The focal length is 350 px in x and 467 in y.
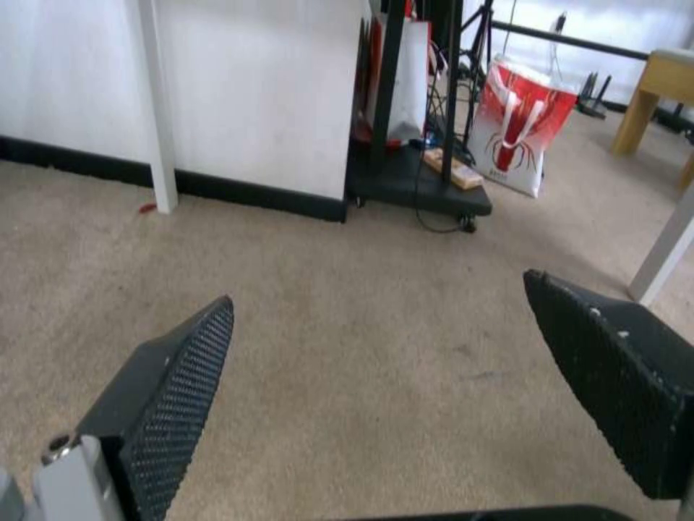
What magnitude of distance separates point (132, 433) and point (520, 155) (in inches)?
53.90

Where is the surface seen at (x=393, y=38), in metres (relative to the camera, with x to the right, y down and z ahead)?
(0.112, -0.421, 0.855)

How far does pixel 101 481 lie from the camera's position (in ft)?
0.225

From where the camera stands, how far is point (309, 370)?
596 mm

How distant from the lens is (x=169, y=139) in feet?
2.677

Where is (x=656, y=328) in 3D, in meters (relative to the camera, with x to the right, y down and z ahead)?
(0.072, 0.010, 0.081)

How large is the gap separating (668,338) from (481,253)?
36.07 inches

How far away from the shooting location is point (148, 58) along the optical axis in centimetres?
69.8

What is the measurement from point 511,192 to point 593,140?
1180 mm

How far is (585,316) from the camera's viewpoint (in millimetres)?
89

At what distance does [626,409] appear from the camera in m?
0.078

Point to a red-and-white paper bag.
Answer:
(517, 131)

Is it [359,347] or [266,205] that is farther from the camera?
[266,205]

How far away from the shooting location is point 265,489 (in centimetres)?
45.1

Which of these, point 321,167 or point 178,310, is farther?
point 321,167

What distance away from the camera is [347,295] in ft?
2.432

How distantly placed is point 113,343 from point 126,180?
0.468m

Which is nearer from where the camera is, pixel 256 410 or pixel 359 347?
pixel 256 410

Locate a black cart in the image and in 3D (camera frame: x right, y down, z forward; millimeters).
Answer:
[416, 180], at (196, -188, 1009)
